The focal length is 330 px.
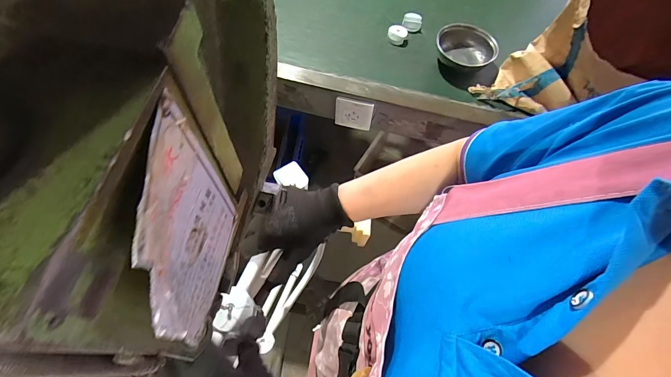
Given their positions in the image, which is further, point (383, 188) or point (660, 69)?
point (660, 69)

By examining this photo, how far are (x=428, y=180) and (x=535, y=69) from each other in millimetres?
521

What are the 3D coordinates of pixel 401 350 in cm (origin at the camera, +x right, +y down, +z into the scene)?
(4.3, 10.5, 21.7)

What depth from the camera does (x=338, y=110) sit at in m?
0.790

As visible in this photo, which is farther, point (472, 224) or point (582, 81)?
point (582, 81)

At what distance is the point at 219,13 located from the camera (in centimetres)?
16.9

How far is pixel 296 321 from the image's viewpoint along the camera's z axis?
1358 mm

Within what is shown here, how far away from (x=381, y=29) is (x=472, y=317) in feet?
2.735

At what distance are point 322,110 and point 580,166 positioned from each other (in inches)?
26.11

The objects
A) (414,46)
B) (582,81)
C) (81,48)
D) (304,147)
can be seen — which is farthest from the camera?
(304,147)

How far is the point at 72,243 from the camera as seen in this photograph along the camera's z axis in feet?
0.255

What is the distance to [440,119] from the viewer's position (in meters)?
0.752

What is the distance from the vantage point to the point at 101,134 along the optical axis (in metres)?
0.089

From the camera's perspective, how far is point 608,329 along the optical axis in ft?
0.532

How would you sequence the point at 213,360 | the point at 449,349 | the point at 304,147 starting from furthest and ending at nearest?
1. the point at 304,147
2. the point at 213,360
3. the point at 449,349

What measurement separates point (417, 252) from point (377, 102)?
0.563 m

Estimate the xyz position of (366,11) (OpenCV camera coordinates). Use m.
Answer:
(0.086, -0.485, 0.918)

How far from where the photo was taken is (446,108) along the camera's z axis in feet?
2.434

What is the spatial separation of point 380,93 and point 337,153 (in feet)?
3.063

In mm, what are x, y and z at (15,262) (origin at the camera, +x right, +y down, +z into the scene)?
(-70, 16, 73)

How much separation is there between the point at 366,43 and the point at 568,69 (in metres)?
0.455

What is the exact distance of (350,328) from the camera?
38.0cm

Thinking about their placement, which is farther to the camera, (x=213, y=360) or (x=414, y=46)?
(x=414, y=46)
